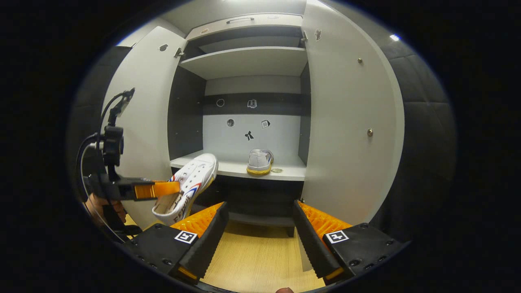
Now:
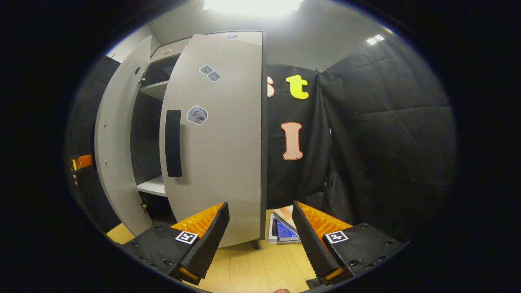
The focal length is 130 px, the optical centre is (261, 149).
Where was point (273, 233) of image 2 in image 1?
hidden
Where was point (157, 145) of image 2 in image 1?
[196, 121]
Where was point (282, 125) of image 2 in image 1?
hidden
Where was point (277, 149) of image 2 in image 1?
hidden
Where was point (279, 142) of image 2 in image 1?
hidden
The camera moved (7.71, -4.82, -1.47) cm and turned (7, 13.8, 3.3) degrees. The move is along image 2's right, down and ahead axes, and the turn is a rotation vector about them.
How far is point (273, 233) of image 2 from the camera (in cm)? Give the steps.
Same point in image 1: hidden, so can't triangulate
Depth: about 52.8 cm
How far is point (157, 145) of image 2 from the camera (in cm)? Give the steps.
Same point in image 1: (196, 121)
Lens distortion: too large to triangulate
Depth: about 50.1 cm
